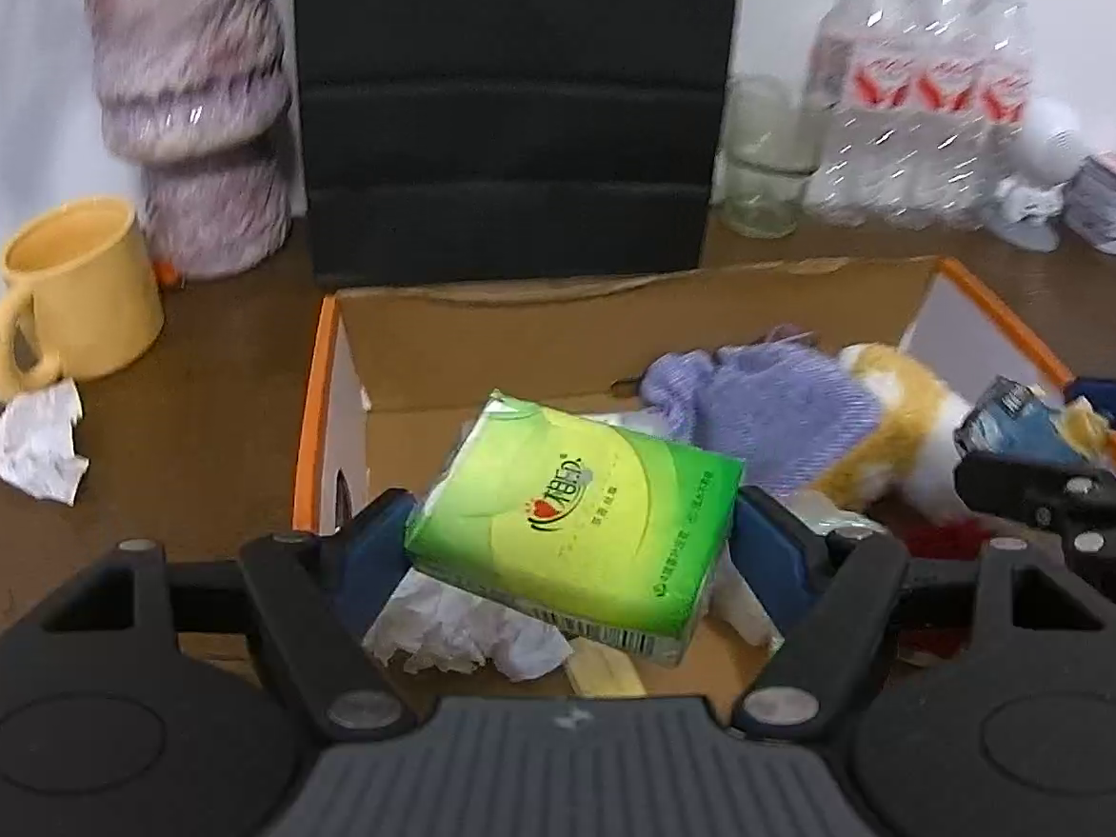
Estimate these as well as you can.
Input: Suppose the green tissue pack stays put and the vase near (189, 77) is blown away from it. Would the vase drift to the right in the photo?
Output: No.
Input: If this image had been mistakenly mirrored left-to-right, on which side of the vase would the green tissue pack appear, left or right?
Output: Left.
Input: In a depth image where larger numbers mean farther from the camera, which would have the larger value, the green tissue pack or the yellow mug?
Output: The yellow mug.
